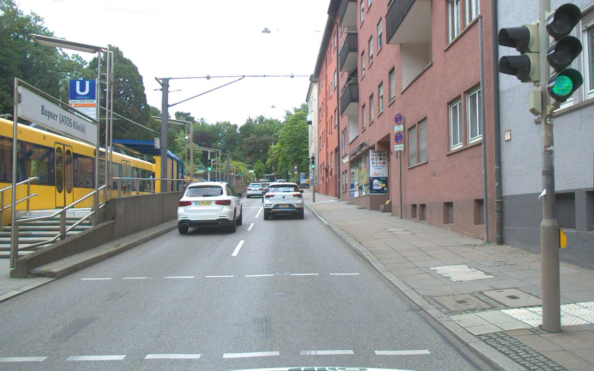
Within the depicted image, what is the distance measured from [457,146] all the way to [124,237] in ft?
30.7

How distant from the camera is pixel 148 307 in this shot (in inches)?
260

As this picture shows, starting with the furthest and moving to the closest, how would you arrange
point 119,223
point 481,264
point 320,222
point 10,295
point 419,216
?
point 320,222, point 419,216, point 119,223, point 481,264, point 10,295

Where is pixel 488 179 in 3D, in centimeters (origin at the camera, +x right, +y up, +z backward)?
(403, 6, -1077)

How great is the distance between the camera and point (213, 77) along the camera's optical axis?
2023 cm

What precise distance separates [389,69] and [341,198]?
16.1 meters

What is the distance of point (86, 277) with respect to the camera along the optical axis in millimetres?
8789

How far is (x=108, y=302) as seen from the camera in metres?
6.88

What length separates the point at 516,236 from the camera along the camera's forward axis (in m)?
9.81

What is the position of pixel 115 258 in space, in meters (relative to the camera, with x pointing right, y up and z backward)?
(-4.18, -1.63, -11.20)

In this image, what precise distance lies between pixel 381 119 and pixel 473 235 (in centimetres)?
1113

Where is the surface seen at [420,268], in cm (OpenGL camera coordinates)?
(209, -144, -880)

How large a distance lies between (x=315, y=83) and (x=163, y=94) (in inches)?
1663

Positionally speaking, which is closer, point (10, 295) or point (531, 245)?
point (10, 295)

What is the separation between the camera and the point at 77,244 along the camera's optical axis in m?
10.5

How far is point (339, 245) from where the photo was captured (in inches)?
510

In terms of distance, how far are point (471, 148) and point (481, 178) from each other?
2.93 ft

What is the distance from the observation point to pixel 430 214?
1531 cm

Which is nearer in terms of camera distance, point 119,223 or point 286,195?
point 119,223

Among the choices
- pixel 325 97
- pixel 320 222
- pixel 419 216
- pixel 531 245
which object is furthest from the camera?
pixel 325 97

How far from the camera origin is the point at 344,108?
1197 inches

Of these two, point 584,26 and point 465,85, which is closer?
point 584,26

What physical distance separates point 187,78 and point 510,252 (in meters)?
14.9
